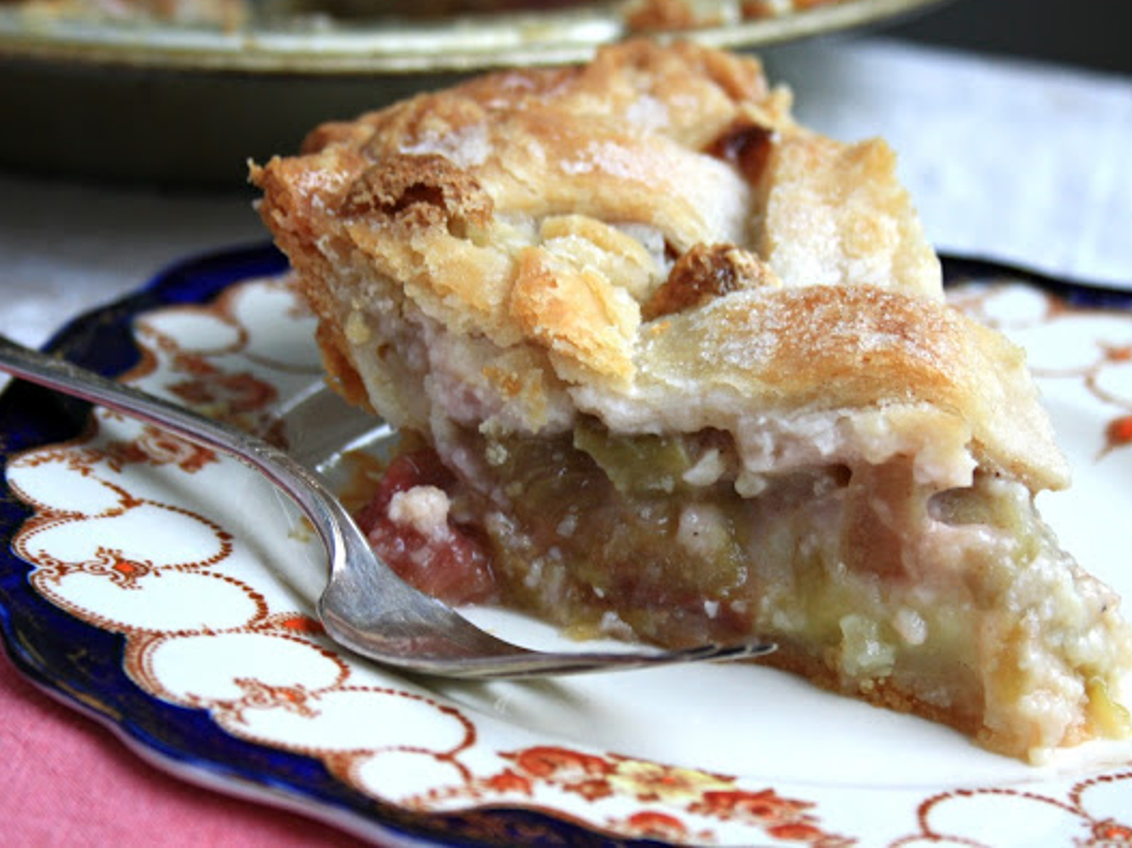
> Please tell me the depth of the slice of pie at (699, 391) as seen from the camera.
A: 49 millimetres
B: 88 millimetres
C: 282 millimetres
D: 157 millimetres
C
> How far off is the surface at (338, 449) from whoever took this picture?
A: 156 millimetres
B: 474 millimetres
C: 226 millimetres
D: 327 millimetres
D
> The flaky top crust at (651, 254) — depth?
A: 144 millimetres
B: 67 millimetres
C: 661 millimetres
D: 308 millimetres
D
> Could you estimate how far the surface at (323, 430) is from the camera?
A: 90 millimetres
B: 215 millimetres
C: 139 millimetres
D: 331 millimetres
D
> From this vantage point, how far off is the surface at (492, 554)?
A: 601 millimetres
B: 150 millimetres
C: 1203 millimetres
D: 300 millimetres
D
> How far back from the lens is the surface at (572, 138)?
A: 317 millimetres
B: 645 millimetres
A
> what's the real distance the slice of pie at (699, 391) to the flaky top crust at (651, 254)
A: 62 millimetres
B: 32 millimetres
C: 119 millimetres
B
